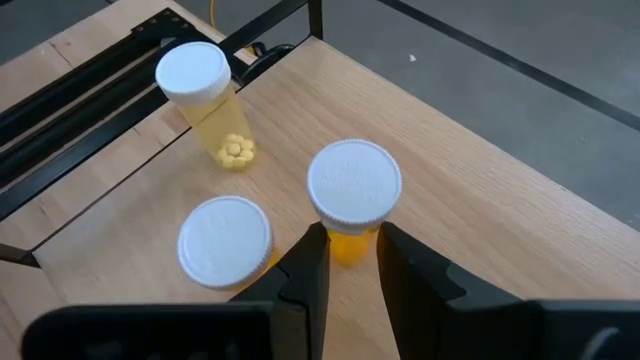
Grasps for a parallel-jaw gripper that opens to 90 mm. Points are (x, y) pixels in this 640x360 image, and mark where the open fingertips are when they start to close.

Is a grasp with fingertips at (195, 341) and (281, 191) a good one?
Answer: Yes

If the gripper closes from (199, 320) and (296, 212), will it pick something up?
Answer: Yes

